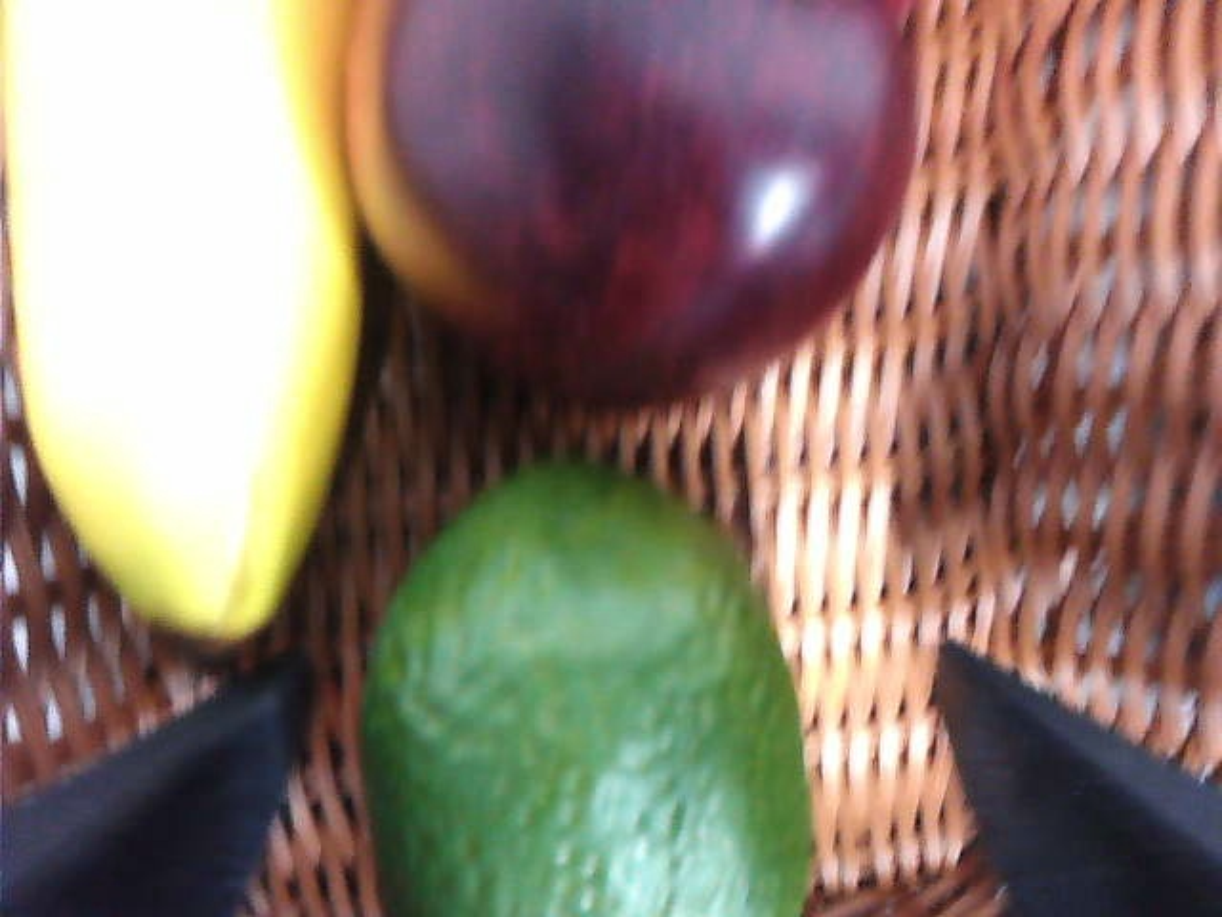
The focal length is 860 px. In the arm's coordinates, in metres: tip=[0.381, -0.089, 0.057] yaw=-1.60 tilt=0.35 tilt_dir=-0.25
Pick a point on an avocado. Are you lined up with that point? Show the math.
Avocado: at (583, 707)
Spot straight below the gripper: (631, 667)
Gap right in the image ≈ -0.007 m
Gap up in the image ≈ 0.003 m
Image right, in the arm's axes = (cos(yaw), sin(yaw)) = (cos(-1.60), sin(-1.60)) = (-0.029, -1.000)
Image up, in the arm's axes = (-sin(yaw), cos(yaw)) = (1.000, -0.029)
Move = gap right * image right + gap up * image up = -0.007 * (-0.029, -1.000) + 0.003 * (1.000, -0.029) = (0.003, 0.007) m
Target = tip + move = (0.381, -0.089) + (0.003, 0.007) = (0.384, -0.082) m
Distance to move = sqrt(0.003^2 + 0.007^2) = 0.008 m
Lined up (within 0.02 m)? 0.008 < 0.02, so yes
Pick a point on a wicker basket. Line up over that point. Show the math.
Wicker basket: at (993, 383)
Spot straight below the gripper: (631, 667)
Gap right in the image ≈ 0.063 m
Gap up in the image ≈ 0.042 m
Image right, in the arm's axes = (cos(yaw), sin(yaw)) = (cos(-1.60), sin(-1.60)) = (-0.029, -1.000)
Image up, in the arm's axes = (-sin(yaw), cos(yaw)) = (1.000, -0.029)
Move = gap right * image right + gap up * image up = 0.063 * (-0.029, -1.000) + 0.042 * (1.000, -0.029) = (0.040, -0.064) m
Target = tip + move = (0.381, -0.089) + (0.040, -0.064) = (0.421, -0.153) m
Distance to move = sqrt(0.040^2 + (-0.064)^2) = 0.075 m
Already lined up (within 0.02 m)? 0.075 >= 0.02, so no
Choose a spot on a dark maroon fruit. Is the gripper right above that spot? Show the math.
Dark maroon fruit: at (642, 182)
Spot straight below the gripper: (631, 667)
Gap right in the image ≈ -0.002 m
Gap up in the image ≈ 0.056 m
Image right, in the arm's axes = (cos(yaw), sin(yaw)) = (cos(-1.60), sin(-1.60)) = (-0.029, -1.000)
Image up, in the arm's axes = (-sin(yaw), cos(yaw)) = (1.000, -0.029)
Move = gap right * image right + gap up * image up = -0.002 * (-0.029, -1.000) + 0.056 * (1.000, -0.029) = (0.056, 0.000) m
Target = tip + move = (0.381, -0.089) + (0.056, 0.000) = (0.437, -0.089) m
Distance to move = sqrt(0.056^2 + 0.000^2) = 0.056 m
Lined up (within 0.02 m)? 0.056 >= 0.02, so no
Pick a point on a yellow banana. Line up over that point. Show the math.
Yellow banana: at (184, 289)
Spot straight below the gripper: (631, 667)
Gap right in the image ≈ -0.052 m
Gap up in the image ≈ 0.050 m
Image right, in the arm's axes = (cos(yaw), sin(yaw)) = (cos(-1.60), sin(-1.60)) = (-0.029, -1.000)
Image up, in the arm's axes = (-sin(yaw), cos(yaw)) = (1.000, -0.029)
Move = gap right * image right + gap up * image up = -0.052 * (-0.029, -1.000) + 0.050 * (1.000, -0.029) = (0.052, 0.051) m
Target = tip + move = (0.381, -0.089) + (0.052, 0.051) = (0.433, -0.038) m
Distance to move = sqrt(0.052^2 + 0.051^2) = 0.073 m
Already lined up (within 0.02 m)? 0.073 >= 0.02, so no
